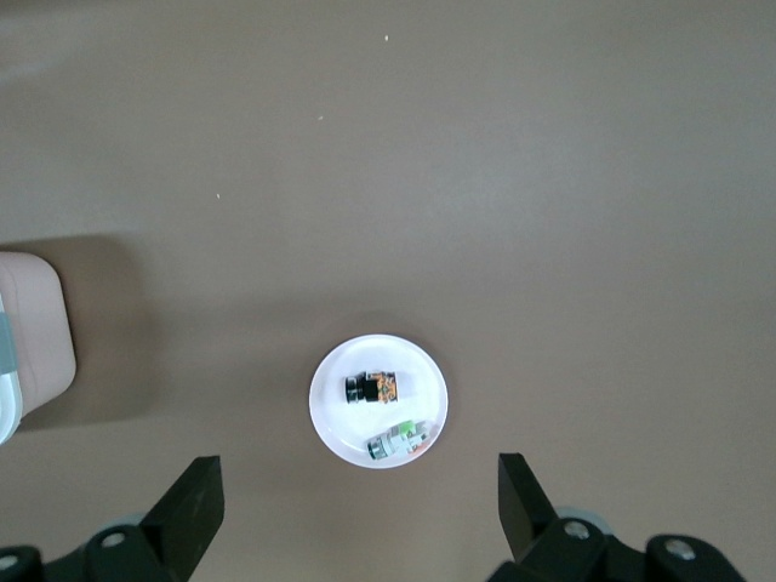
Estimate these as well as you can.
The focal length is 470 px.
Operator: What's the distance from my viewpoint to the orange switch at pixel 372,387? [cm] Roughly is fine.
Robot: The depth is 61cm.
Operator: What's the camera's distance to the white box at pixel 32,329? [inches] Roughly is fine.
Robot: Maybe 21in.
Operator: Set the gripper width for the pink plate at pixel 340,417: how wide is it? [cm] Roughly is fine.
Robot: I'd say 19cm.
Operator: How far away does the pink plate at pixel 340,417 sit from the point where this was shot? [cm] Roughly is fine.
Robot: Maybe 64cm.
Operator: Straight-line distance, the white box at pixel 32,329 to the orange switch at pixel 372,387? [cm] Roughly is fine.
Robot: Roughly 41cm.
